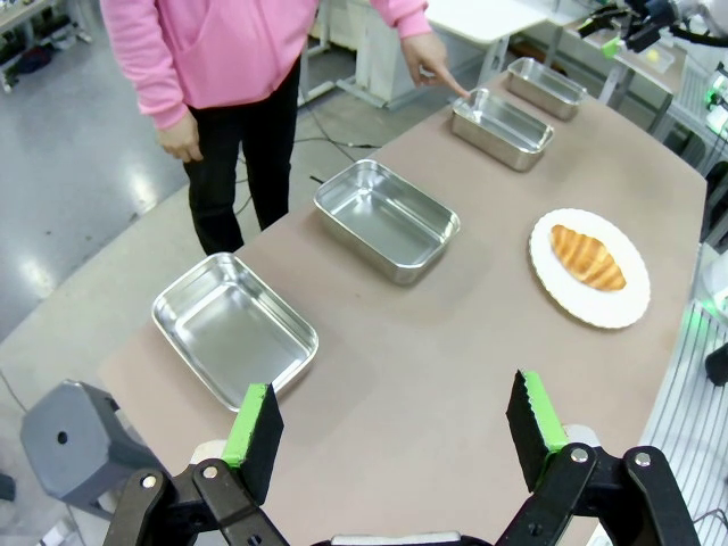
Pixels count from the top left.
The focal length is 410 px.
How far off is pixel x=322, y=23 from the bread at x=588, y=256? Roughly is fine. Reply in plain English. The direct distance between the bread at x=588, y=256 and pixel x=322, y=23 works out to 102 in.
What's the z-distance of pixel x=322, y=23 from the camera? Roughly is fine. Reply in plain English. Pixel x=322, y=23 sits 95 in from the camera.
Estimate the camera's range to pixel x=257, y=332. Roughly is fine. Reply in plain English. The distance from the camera to pixel x=257, y=332 is 20 in.
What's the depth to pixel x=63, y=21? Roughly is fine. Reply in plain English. Seen from the camera, pixel x=63, y=21 lies at a depth of 111 in.
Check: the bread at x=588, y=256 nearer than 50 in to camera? Yes.
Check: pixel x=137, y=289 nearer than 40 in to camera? No.
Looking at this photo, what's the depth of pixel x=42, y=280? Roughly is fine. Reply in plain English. Along the camera's viewing axis, pixel x=42, y=280 is 59 in out.
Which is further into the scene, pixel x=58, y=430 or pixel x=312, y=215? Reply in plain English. Between pixel x=58, y=430 and pixel x=312, y=215, the greater distance from the camera belongs to pixel x=58, y=430.
